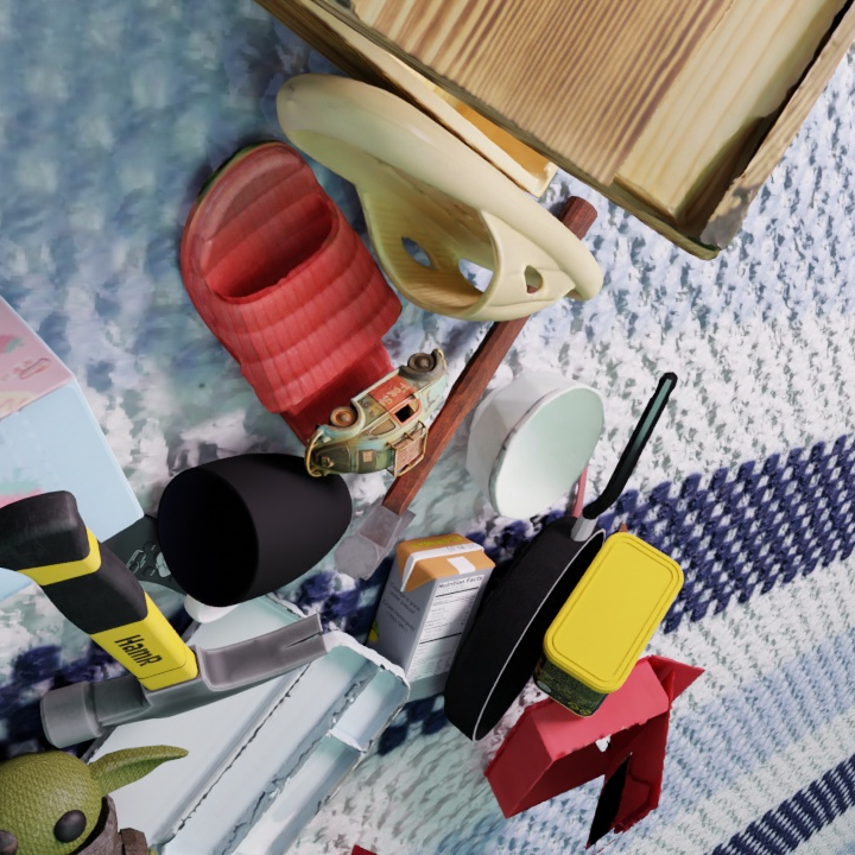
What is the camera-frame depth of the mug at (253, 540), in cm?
67.1
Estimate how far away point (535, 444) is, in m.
0.783
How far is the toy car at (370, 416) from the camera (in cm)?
65.9
